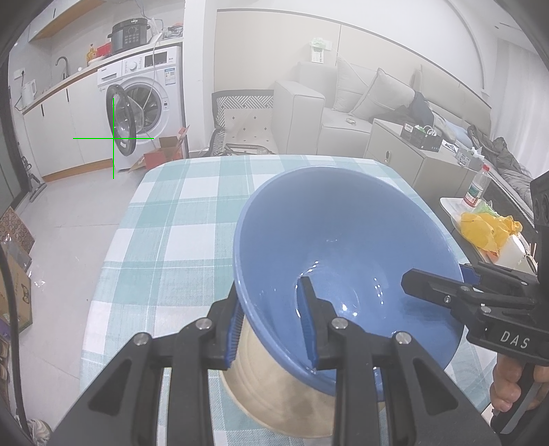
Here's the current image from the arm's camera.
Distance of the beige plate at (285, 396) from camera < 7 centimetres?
No.
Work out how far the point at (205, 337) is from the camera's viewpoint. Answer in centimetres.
7.0
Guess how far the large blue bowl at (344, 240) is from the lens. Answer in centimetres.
18.9
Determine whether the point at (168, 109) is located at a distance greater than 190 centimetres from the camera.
No.
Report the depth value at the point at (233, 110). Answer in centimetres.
166.5
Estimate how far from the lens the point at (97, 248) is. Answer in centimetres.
79.1
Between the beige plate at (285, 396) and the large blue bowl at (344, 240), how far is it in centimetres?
16.1
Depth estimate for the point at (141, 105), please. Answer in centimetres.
101.8
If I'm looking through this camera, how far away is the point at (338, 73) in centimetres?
132.3
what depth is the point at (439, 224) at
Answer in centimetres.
39.5
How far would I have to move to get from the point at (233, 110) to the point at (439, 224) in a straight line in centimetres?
178.3
